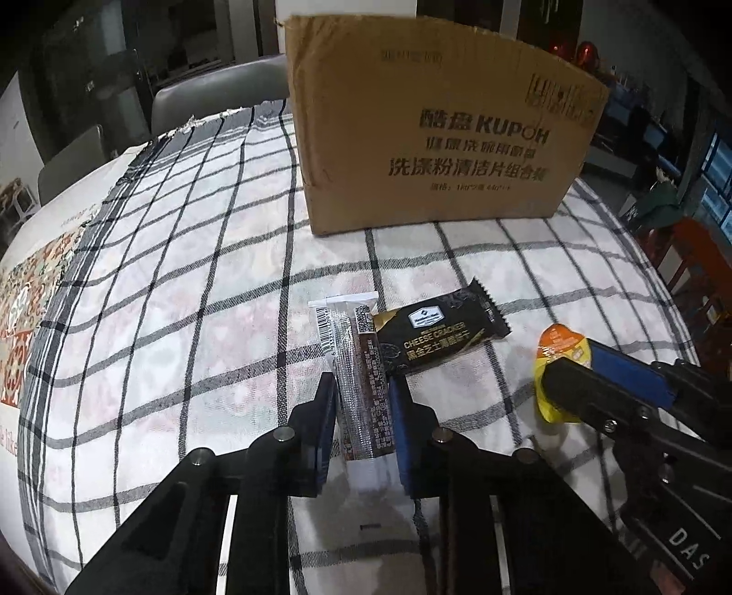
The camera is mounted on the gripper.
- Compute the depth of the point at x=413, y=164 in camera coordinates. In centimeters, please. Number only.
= 15.6
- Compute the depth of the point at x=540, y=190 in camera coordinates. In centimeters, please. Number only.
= 18.9
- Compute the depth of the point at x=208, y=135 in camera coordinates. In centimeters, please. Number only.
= 35.2
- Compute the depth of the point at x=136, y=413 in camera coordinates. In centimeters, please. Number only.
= 12.3
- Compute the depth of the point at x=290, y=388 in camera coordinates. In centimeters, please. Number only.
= 13.8
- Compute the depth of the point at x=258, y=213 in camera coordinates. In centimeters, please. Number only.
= 21.6
